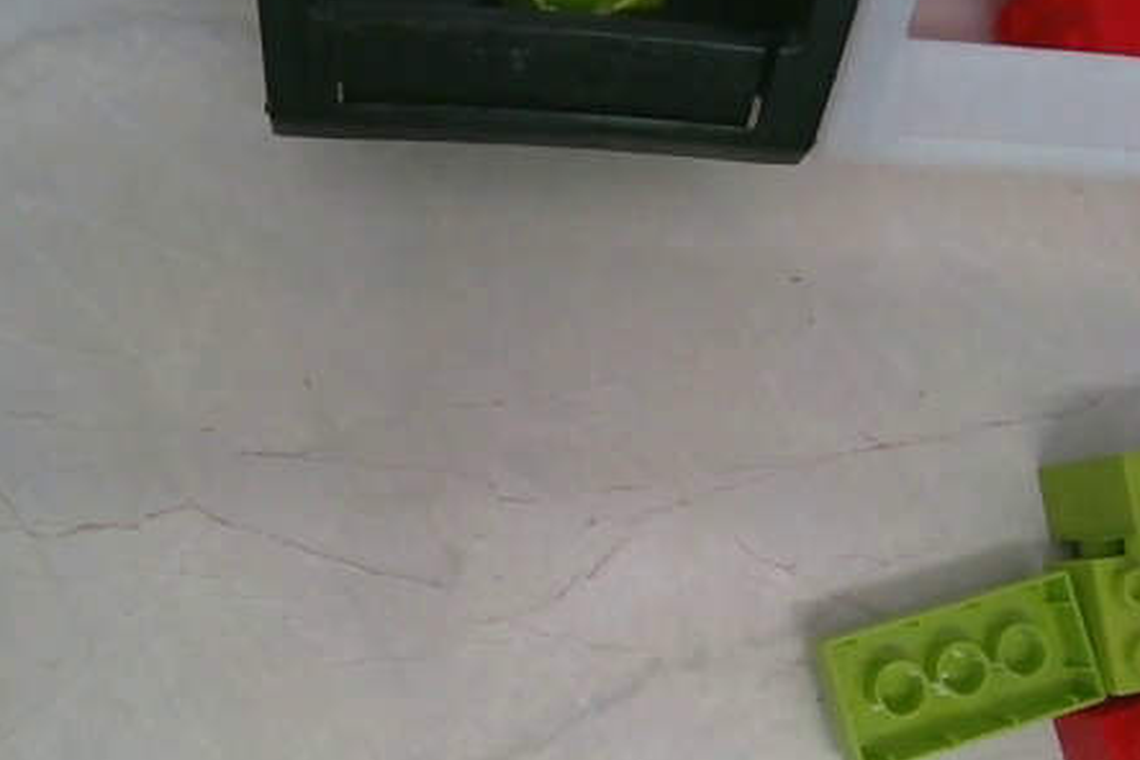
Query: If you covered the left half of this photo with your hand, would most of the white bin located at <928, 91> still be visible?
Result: yes
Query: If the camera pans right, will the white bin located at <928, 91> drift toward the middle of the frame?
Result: yes
